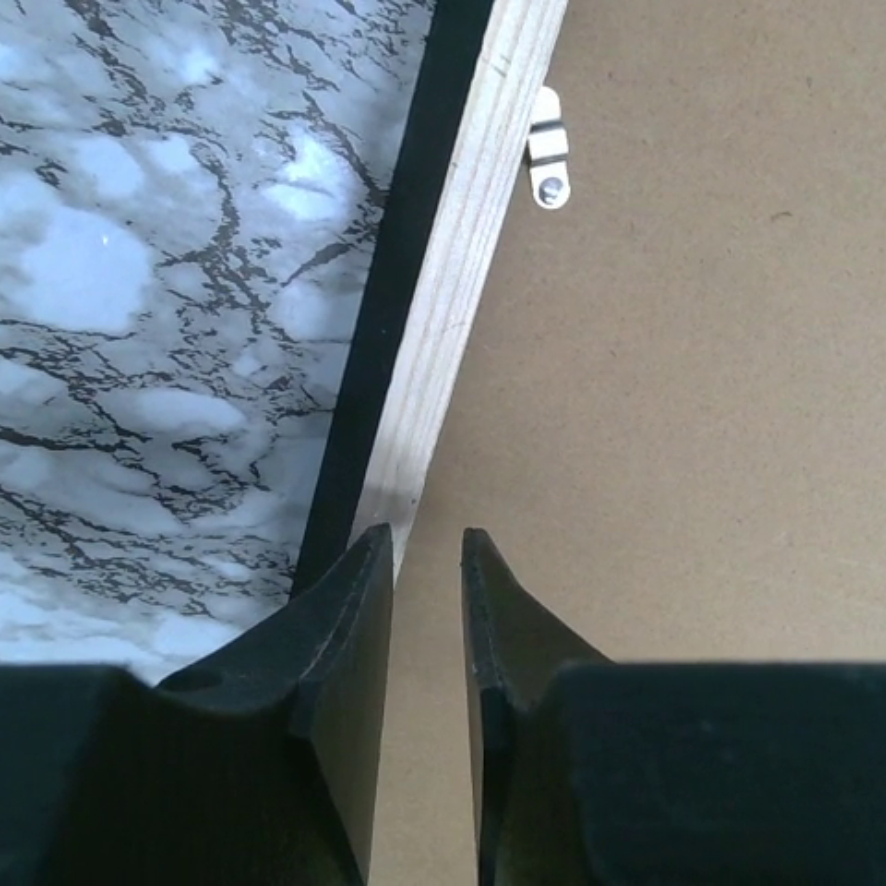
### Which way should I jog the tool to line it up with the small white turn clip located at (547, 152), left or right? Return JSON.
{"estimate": "right"}

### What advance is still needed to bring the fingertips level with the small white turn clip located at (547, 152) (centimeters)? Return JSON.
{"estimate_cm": 6.3}

